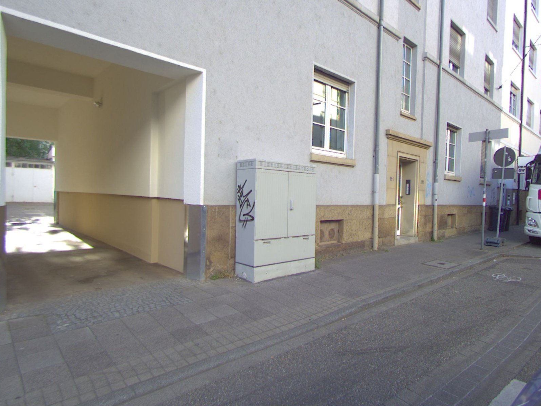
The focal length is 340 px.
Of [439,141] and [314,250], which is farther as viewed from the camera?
[439,141]

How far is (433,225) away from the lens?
1059 centimetres

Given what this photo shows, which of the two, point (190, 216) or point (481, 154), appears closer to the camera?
point (190, 216)

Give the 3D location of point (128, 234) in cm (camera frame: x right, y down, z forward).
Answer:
(-305, 64, 736)

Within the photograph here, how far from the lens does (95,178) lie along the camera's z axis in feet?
29.5

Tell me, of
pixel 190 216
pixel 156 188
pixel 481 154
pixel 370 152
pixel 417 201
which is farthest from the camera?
pixel 481 154

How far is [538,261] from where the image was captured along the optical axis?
25.5ft

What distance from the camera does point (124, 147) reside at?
24.1ft

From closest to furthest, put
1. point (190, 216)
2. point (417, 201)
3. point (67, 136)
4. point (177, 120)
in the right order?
point (190, 216) → point (177, 120) → point (417, 201) → point (67, 136)

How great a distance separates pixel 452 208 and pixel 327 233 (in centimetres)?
658

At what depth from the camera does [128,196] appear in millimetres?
7361

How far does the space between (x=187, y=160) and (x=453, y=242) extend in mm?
8427

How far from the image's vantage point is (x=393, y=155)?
879 cm

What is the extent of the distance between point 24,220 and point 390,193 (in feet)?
47.1

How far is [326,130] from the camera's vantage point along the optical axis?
729 centimetres

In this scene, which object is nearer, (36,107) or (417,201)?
(417,201)

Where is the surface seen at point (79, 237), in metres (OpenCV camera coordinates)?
(-5.11, 0.88, 9.25)

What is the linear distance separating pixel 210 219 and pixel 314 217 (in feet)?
7.92

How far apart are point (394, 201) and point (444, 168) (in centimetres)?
338

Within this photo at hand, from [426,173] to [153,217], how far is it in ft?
26.3

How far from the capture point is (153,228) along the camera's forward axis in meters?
6.42

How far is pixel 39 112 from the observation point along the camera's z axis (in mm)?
12361

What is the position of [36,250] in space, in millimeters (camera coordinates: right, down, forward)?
(-4870, 958, 7209)
